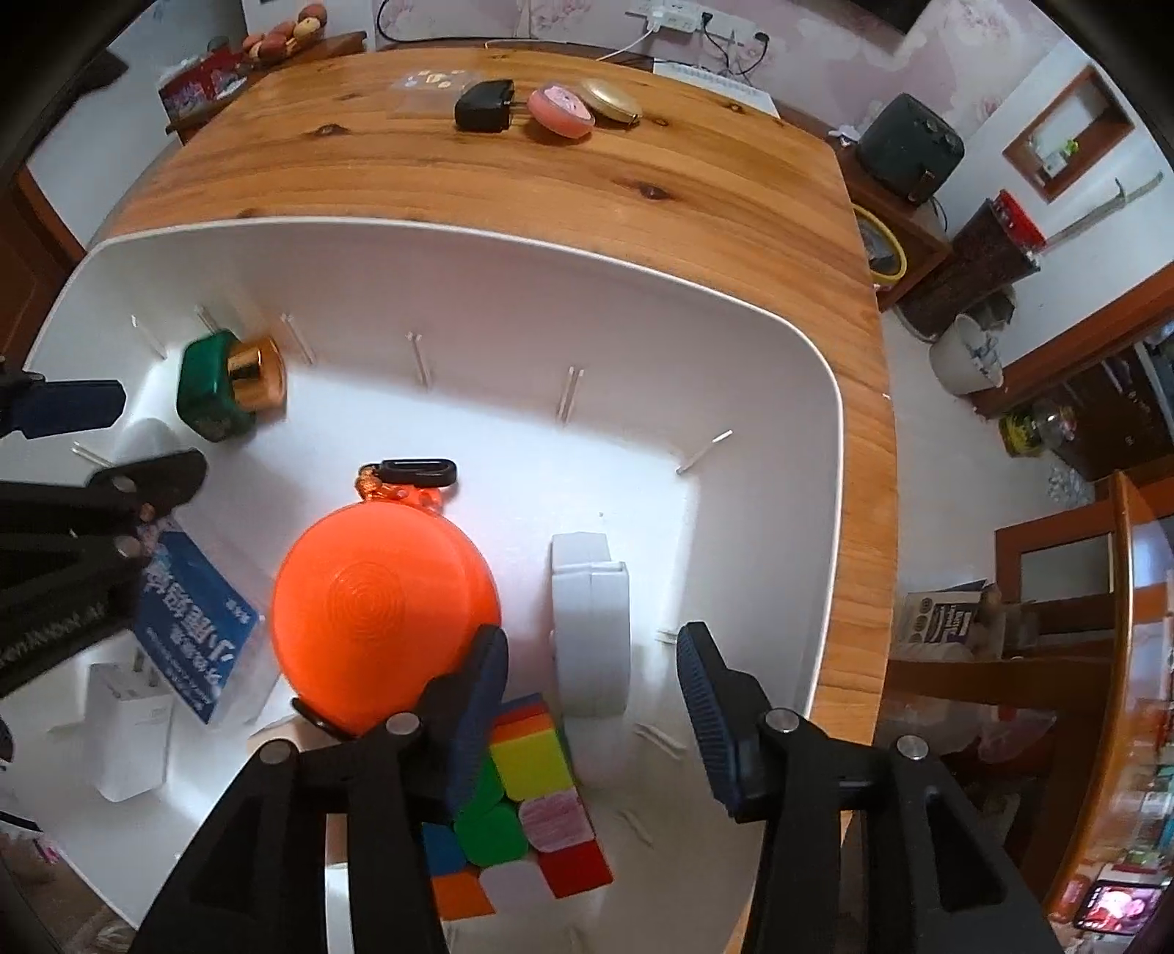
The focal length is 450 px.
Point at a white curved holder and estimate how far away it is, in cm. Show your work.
Pixel: (591, 630)
Edge pixels: (553, 630), (630, 628)
Size in pixels = √((630 - 553)² + (630 - 628)²) = 77 px
Physical size ≈ 1.9 cm
Distance = focal length · physical size / size in pixels = 450 · 1.9 / 77 = 11.1 cm
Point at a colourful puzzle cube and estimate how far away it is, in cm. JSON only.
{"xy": [529, 800], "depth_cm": 9.9}
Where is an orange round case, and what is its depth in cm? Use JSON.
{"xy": [374, 609], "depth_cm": 11.3}
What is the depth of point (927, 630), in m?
0.819
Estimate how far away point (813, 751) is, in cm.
6.6
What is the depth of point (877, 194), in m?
0.755
